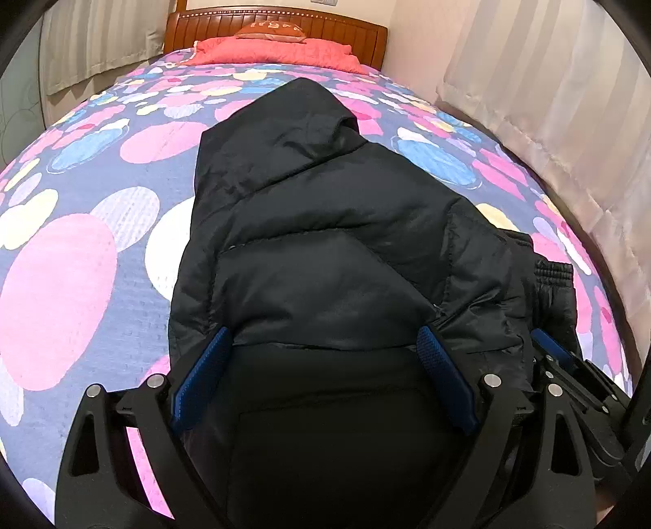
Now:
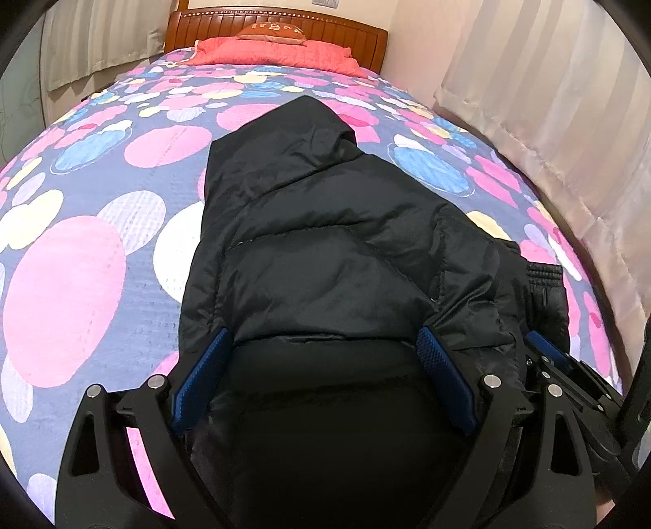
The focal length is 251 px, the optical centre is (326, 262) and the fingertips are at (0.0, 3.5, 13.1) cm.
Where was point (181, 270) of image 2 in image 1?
[173, 269]
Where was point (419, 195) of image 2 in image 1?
[426, 189]
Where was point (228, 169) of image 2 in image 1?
[217, 162]
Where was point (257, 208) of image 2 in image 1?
[249, 207]
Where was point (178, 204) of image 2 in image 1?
[173, 199]
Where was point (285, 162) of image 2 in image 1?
[279, 153]
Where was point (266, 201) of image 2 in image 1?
[259, 199]
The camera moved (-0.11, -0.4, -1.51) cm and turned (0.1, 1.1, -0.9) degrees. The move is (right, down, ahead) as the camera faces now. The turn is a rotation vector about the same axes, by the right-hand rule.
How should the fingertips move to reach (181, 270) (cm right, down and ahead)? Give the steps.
Match in image 1: (173, 269)
Lens distortion: too large to triangulate
Depth by eye ≈ 16.9 cm
Right of the camera ≈ -11.1 cm
Down from the camera ≈ 0.6 cm
From the fingertips = (right, down, depth) − fingertips = (-11.1, 0.6, 16.9) − (0.0, 3.5, 13.1) = (-11.1, -2.9, 3.8) cm
Would the fingertips close on that exact spot? no
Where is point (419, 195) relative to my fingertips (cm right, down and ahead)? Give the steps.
Match in image 1: (426, 189)
Lens distortion: too large to triangulate
Depth by eye ≈ 12.6 cm
Right of the camera ≈ 5.0 cm
Down from the camera ≈ -3.6 cm
From the fingertips = (right, down, depth) − fingertips = (5.0, -3.6, 12.6) − (0.0, 3.5, 13.1) = (5.0, -7.1, -0.5) cm
Would the fingertips close on that exact spot? no
